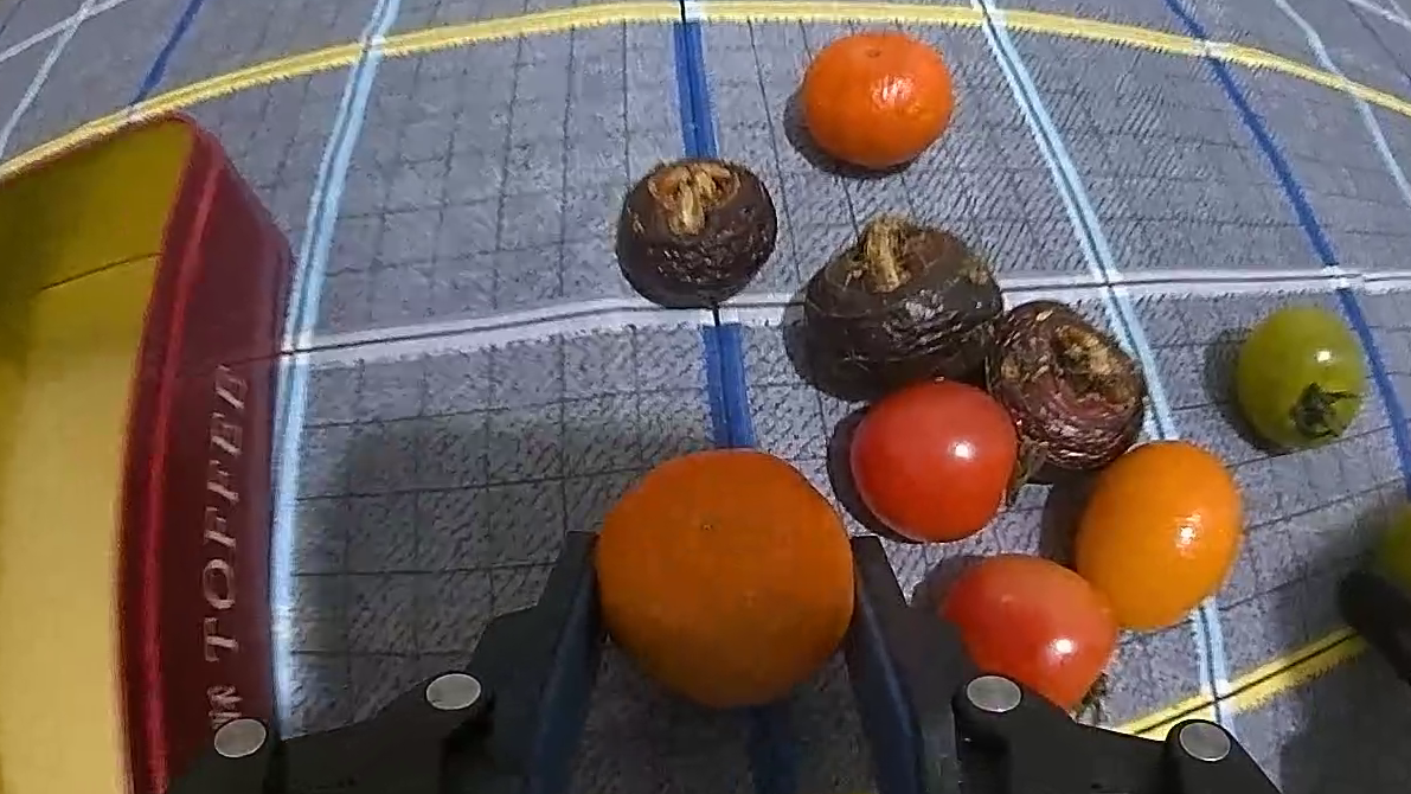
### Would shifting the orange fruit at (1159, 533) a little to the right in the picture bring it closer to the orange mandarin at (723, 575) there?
no

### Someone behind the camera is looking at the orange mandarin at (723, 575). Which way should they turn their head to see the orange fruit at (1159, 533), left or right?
right

